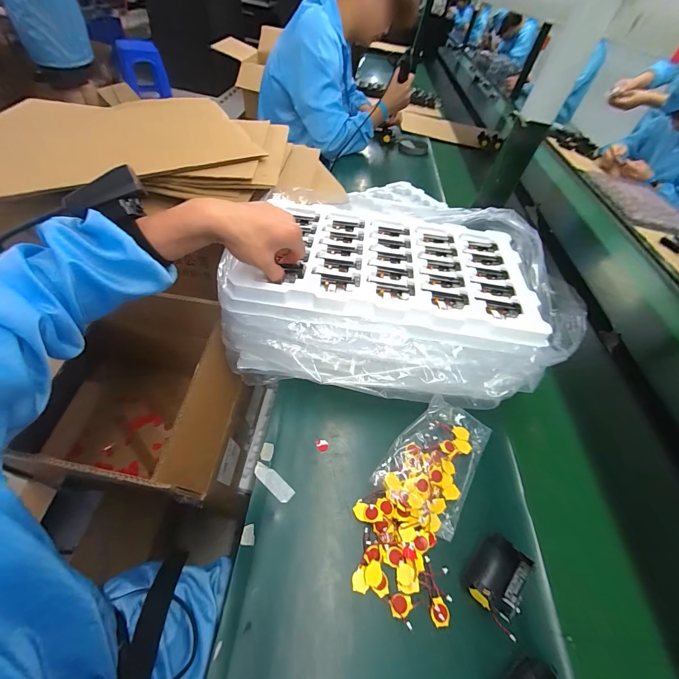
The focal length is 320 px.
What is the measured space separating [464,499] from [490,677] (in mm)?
164

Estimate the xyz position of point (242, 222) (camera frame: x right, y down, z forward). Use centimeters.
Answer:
(-10.7, -12.9, 35.2)

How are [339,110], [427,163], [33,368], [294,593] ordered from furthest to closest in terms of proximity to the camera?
[427,163], [339,110], [294,593], [33,368]

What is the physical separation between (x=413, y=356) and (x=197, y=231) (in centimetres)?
29.7

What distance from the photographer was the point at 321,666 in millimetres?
308

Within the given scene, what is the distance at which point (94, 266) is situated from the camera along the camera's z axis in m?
0.313

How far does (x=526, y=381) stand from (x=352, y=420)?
10.08 inches

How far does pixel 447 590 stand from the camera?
0.355m

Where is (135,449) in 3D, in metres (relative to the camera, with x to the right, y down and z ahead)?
(-0.472, 0.255, 0.734)

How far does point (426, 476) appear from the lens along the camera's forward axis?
419mm

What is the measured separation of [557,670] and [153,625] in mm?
453

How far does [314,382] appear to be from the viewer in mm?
495

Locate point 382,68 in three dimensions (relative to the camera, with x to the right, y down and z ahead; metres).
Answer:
(0.275, -1.748, 2.072)

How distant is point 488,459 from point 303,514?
26.9cm

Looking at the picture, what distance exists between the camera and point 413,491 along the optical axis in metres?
0.409

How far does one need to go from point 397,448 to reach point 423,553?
0.410ft

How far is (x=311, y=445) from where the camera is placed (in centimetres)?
44.6

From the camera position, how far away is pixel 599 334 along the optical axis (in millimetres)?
689

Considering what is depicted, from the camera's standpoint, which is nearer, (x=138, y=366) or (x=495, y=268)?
(x=495, y=268)

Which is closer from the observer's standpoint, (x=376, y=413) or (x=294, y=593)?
(x=294, y=593)

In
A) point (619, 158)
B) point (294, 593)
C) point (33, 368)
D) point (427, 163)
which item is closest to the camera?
point (33, 368)

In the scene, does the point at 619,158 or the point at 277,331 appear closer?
the point at 277,331

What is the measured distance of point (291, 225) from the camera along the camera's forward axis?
1.242 ft
